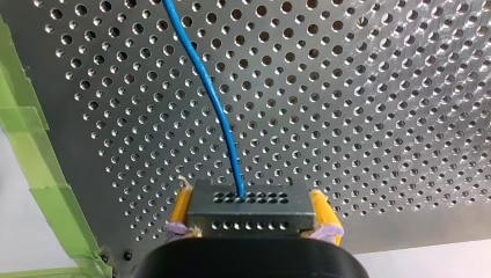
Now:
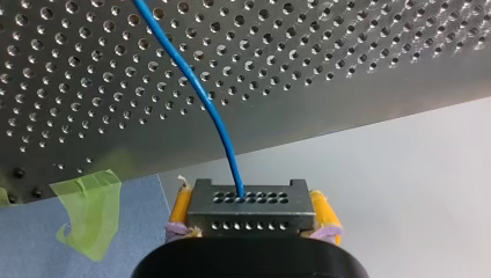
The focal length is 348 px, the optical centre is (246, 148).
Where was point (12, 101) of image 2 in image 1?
[144, 204]
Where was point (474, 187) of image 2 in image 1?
out of view
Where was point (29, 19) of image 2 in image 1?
[180, 152]
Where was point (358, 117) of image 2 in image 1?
[417, 240]
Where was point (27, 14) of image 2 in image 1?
[180, 149]
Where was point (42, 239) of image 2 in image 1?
out of view
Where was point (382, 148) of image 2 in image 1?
[433, 265]
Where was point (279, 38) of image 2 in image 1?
[364, 179]
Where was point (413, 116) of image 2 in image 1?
[464, 243]
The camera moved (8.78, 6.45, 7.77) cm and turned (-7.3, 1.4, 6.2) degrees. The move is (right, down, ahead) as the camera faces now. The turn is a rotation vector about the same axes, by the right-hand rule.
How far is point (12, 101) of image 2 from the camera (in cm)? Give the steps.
Match in image 1: (144, 204)
Lens distortion: small
With the camera's turn undone = (144, 204) rotated by (7.3, -1.4, -6.2) degrees = (140, 171)
Parallax in x = 140 - 12 = 128 px
Pixels from centre = 140 - 246 = -106 px
Depth = (focal length * move right - pixels from centre * move ahead) / parallax = (348 * 8.78 - (-106) * 7.77) / 128 = (3055.44 - (-823.62)) / 128 = 3879.06 / 128 = 30.3 cm
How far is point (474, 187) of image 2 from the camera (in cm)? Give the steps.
Match in image 1: out of view, so can't triangulate
Estimated depth: about 44.6 cm
